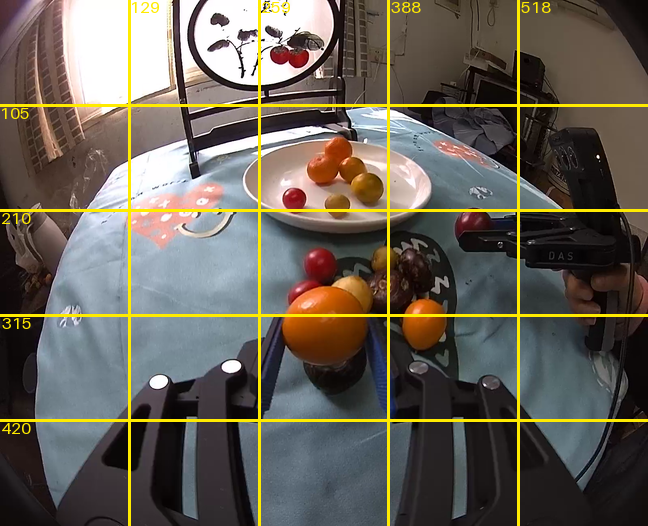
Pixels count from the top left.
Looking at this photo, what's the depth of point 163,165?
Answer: 43.6 centimetres
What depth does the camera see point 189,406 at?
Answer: 6.0 centimetres
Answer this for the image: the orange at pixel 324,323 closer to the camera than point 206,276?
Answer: Yes
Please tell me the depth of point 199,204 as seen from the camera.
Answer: 31.3 centimetres
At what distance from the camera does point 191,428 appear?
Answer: 12.5 centimetres
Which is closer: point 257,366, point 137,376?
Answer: Point 257,366
